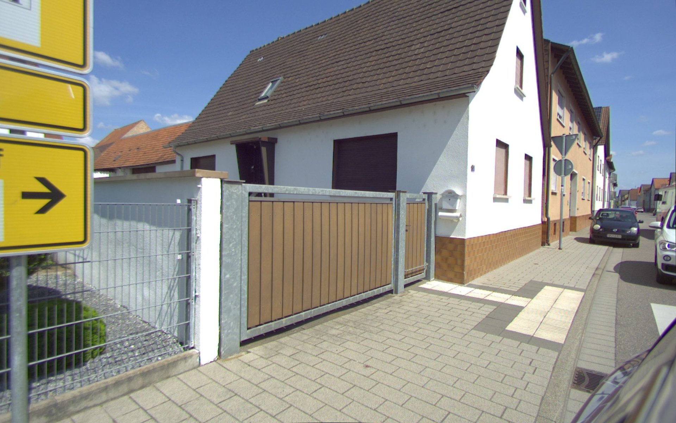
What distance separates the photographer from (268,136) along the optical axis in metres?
9.55

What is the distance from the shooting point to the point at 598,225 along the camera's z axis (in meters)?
14.1

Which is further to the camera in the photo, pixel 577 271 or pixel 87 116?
pixel 577 271

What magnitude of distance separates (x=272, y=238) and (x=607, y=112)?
41.8 meters

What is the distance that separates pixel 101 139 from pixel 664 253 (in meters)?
60.0

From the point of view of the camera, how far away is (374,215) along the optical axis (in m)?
5.22

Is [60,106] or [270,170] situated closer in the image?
[60,106]

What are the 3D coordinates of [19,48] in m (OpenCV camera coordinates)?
(-1.71, -0.83, 1.90)

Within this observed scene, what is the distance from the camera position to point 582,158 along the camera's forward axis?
2106 cm

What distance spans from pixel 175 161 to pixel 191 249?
1200 cm

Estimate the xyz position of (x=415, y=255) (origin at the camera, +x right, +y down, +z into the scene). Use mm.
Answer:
(1466, 816, 6254)

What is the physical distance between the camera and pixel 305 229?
13.5ft

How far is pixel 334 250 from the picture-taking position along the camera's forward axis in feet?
14.8

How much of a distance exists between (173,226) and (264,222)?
0.97m

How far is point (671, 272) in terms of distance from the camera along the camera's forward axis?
21.7 ft

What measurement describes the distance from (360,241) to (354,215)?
0.38 meters

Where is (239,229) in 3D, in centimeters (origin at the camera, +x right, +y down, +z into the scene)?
(-89, 20, 333)

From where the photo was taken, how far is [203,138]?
11756 millimetres

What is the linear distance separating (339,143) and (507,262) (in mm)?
4938

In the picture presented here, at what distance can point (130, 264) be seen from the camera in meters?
4.23

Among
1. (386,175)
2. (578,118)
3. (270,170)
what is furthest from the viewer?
(578,118)

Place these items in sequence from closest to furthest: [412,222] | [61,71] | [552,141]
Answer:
[61,71], [412,222], [552,141]

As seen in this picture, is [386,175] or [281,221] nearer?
[281,221]
